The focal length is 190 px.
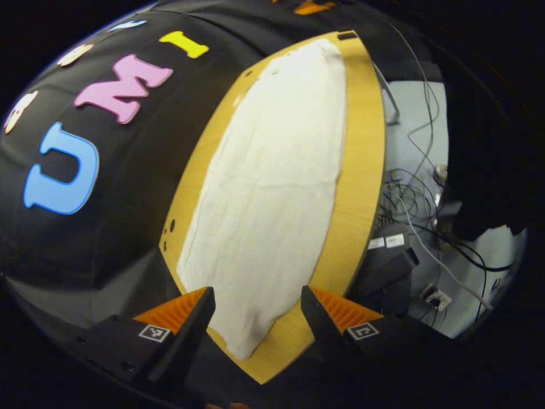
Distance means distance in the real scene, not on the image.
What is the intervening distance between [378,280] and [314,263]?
0.313m

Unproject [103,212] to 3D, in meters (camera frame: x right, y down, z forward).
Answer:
(-0.563, 0.028, 0.413)

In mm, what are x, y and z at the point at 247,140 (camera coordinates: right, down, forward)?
(-53, -165, 383)

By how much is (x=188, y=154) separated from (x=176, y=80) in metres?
0.385

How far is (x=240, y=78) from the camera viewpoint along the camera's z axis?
2.319 feet

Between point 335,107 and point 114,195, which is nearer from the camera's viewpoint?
point 335,107

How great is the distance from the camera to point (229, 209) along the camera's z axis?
0.348 m

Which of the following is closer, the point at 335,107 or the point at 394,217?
the point at 335,107

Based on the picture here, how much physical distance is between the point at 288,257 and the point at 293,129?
23.7 cm

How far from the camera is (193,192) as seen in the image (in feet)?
1.803

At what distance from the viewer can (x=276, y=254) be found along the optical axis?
9.24 inches

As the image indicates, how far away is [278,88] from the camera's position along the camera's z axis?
386 millimetres

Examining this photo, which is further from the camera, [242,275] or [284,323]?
[242,275]

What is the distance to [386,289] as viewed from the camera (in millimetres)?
350

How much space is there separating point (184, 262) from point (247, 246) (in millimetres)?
262

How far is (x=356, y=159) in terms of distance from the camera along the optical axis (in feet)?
0.653

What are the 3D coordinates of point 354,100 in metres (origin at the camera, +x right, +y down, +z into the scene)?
(0.134, -0.186, 0.222)

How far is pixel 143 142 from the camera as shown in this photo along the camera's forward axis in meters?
0.494

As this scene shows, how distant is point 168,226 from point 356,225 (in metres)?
0.688

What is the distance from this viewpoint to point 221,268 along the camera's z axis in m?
0.301

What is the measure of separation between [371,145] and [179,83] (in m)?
0.757

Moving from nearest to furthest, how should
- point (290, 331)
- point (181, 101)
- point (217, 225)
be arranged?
point (290, 331) < point (217, 225) < point (181, 101)

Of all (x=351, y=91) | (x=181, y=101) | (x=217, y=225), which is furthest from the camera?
(x=181, y=101)
